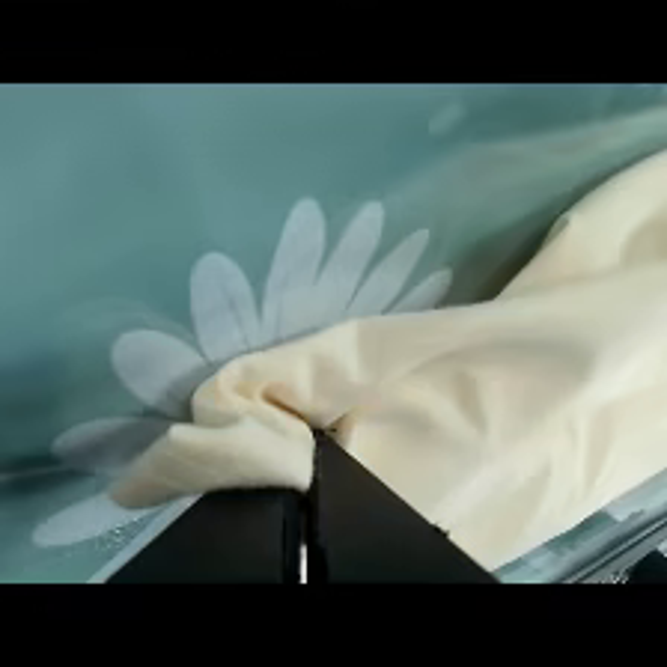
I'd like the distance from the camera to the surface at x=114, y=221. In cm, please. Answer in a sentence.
The surface at x=114, y=221 appears at a camera distance of 10.9 centimeters.
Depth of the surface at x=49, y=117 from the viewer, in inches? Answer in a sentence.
In camera coordinates, the surface at x=49, y=117 has a depth of 3.7 inches.
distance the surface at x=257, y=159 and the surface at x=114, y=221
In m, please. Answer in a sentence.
A string stretched from the surface at x=257, y=159 to the surface at x=114, y=221 would measure 0.026 meters.
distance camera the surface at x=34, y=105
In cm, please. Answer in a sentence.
Relative to the camera, the surface at x=34, y=105 sits at a depth of 9.3 centimeters.
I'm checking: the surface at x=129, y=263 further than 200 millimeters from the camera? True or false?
false
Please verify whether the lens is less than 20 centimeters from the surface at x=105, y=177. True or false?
true
